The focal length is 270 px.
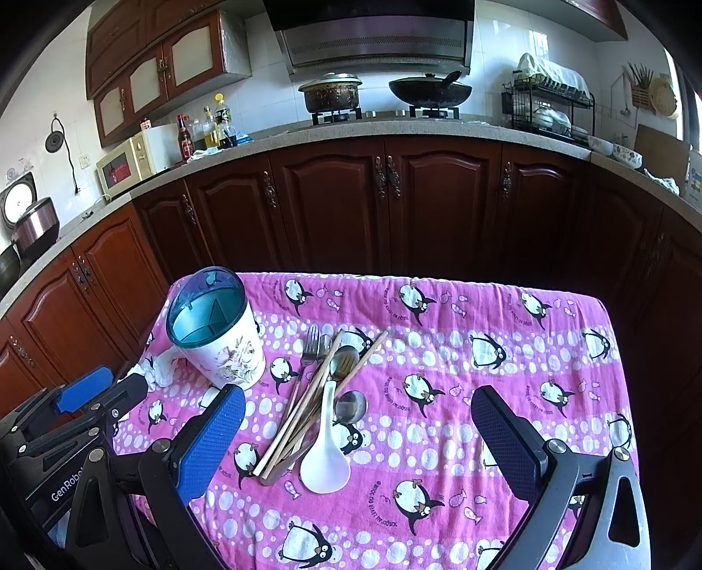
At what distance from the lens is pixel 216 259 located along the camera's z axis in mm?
1098

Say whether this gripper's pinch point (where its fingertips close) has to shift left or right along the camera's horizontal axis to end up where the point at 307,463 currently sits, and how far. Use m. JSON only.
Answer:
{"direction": "left", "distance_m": 0.052}

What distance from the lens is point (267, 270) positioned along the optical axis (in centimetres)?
111.4

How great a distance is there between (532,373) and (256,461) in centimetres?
37.0

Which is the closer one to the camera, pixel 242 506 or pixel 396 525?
pixel 396 525

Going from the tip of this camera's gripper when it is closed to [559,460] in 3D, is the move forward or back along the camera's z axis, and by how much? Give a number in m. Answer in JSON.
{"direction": "back", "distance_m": 0.075}

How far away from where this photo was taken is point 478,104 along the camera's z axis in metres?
0.953

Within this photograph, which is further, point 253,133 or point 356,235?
point 253,133

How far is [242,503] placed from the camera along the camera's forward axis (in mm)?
222

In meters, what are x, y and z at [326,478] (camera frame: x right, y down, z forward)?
(-0.029, 0.175, 0.244)

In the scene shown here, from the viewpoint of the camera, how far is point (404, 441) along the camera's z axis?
0.890 feet

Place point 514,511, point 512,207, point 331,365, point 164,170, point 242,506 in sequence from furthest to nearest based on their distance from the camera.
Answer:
point 164,170
point 512,207
point 331,365
point 242,506
point 514,511

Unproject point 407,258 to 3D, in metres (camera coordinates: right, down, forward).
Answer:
(0.205, -0.202, 1.004)

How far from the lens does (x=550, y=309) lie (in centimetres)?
33.1

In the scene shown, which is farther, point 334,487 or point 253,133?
point 253,133

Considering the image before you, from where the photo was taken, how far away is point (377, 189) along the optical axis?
840 mm

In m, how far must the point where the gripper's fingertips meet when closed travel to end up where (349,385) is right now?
0.217

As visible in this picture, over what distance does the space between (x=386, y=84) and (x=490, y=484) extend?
1478mm

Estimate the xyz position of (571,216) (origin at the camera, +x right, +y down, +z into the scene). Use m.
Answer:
(0.839, -0.367, 0.748)

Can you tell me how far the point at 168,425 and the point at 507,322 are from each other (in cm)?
51.3

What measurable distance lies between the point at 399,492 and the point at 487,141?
93.0 centimetres

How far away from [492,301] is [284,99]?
1401mm

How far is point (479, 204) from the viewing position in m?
0.814

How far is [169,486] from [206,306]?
34.3 centimetres

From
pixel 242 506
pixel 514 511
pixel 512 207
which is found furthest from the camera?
pixel 512 207

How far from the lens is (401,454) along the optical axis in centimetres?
25.9

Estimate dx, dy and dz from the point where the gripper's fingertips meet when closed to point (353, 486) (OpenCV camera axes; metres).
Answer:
(-0.001, 0.143, 0.108)
